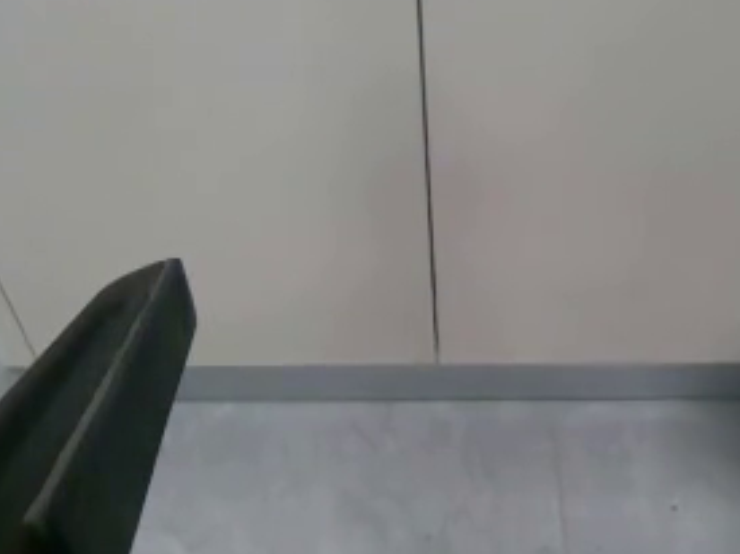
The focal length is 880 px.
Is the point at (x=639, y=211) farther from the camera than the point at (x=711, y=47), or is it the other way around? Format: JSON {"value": "point at (x=639, y=211)"}
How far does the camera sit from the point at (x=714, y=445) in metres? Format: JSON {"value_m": 0.945}
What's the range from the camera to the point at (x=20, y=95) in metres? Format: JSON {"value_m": 0.741}
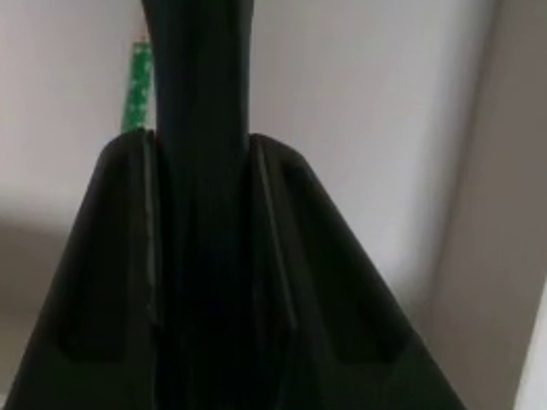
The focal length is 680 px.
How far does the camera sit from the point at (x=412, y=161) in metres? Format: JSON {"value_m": 0.489}
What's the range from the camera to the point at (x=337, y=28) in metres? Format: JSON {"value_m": 0.473}
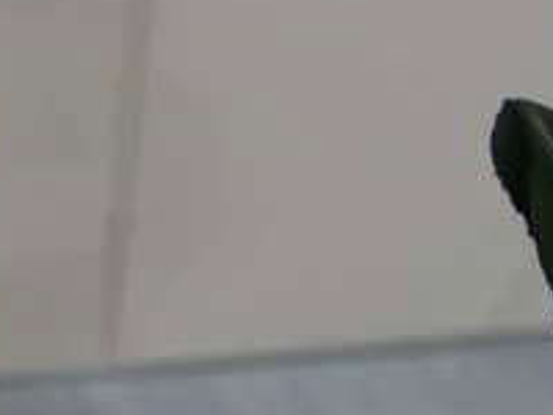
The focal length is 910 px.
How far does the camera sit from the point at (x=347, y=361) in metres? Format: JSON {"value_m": 1.107}
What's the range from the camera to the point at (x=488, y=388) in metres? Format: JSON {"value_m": 1.136}
